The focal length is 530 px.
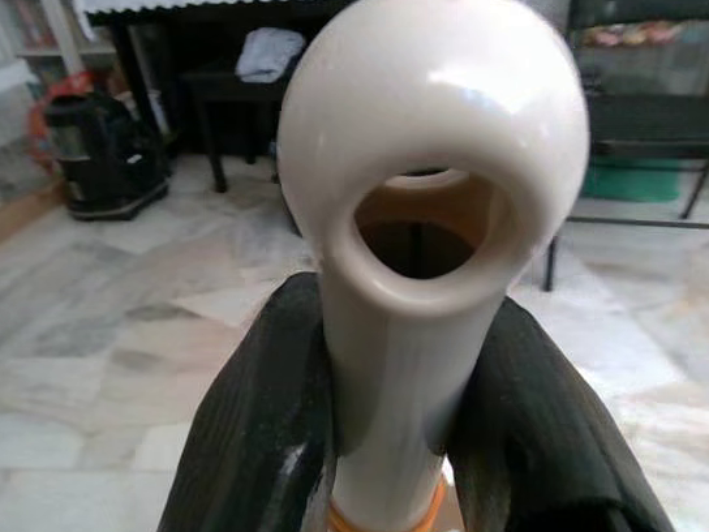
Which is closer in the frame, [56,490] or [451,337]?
[451,337]

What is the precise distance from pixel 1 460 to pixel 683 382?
53.12 inches

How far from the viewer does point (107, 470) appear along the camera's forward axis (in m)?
0.988

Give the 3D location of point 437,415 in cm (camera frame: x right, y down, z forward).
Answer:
(1.1, 2.1, 7.4)

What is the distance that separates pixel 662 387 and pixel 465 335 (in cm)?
119.8

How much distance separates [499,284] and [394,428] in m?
0.026

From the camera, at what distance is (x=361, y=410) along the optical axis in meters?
0.072

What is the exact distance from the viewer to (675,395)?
1054 mm

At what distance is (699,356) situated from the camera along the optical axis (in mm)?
1129

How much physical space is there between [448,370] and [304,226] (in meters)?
0.026

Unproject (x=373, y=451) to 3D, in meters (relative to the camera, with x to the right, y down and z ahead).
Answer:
(0.003, 0.027, 0.079)

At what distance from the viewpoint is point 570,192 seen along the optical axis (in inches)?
2.72

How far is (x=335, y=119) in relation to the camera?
0.225 feet

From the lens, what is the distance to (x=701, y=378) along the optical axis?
1.085 meters

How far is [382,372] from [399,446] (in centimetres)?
1.9

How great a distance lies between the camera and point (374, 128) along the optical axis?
67 mm

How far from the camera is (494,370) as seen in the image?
7.4 cm

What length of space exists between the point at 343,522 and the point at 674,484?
104.2 cm

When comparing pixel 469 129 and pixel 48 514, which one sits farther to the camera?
pixel 48 514

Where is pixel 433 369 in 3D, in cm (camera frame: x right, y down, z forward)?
(1.0, 1.3, 6.6)
